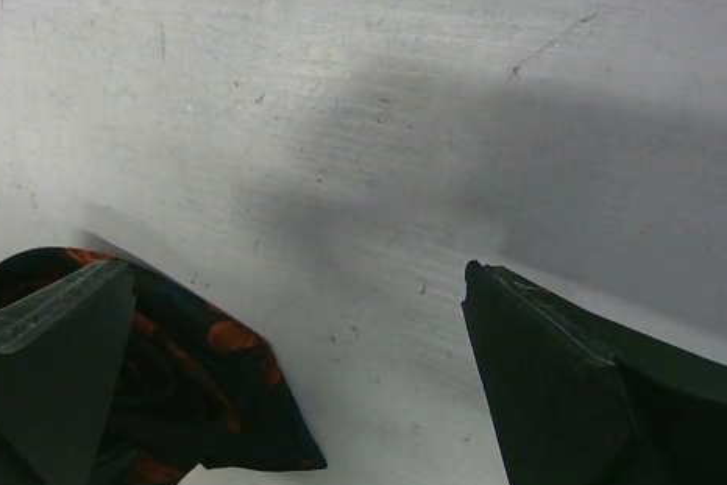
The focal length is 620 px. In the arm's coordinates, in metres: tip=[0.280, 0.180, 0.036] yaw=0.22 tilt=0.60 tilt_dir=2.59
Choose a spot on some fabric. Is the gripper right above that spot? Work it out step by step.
Fabric: at (203, 398)
Going straight down, the gripper lands at: (339, 188)
Gap right in the image ≈ -0.042 m
Gap up in the image ≈ -0.089 m
Image right, in the arm's axes = (cos(yaw), sin(yaw)) = (cos(0.22), sin(0.22)) = (0.976, 0.218)
Image up, in the arm's axes = (-sin(yaw), cos(yaw)) = (-0.218, 0.976)
Move = gap right × image right + gap up × image up = -0.042 × (0.976, 0.218) + (-0.089) × (-0.218, 0.976) = (-0.022, -0.096) m
Target = tip + move = (0.280, 0.180) + (-0.022, -0.096) = (0.258, 0.084) m
Distance to move = √((-0.022)² + (-0.096)²) = 0.098 m
Lined up (within 0.02 m)? 0.098 ≥ 0.02, so no
